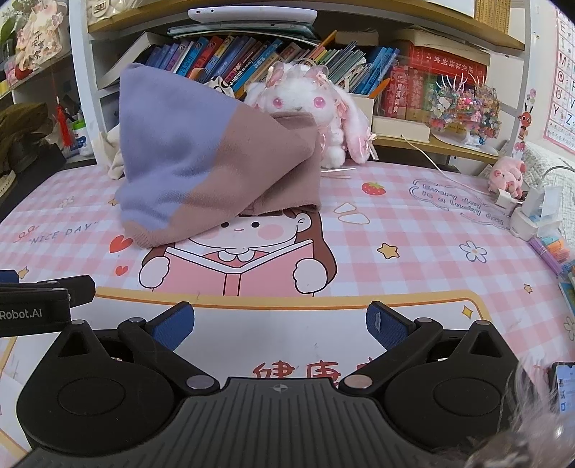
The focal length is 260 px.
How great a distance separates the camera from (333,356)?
191 millimetres

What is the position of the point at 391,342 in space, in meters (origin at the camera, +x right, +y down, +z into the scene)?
(0.048, 0.043, 0.101)

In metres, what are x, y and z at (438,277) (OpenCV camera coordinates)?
(0.171, 0.040, 0.248)

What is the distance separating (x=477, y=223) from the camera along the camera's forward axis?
32.2 cm

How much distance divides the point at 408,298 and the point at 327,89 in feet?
1.025

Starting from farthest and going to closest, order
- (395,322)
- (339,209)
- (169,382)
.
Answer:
(339,209) → (395,322) → (169,382)

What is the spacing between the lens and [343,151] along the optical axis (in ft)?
1.369

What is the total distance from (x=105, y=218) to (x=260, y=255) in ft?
0.825

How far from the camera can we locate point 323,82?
35.0 cm

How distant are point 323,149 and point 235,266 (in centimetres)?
24.8

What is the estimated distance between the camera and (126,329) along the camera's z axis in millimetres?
76

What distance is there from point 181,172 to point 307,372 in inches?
9.90

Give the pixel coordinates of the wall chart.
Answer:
(562, 72)

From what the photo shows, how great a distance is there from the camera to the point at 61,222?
339 millimetres

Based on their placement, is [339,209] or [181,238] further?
[339,209]

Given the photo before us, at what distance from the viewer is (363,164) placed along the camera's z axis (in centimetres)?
45.4

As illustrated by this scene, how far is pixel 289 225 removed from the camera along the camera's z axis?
0.319 meters

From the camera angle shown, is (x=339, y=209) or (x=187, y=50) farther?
(x=187, y=50)
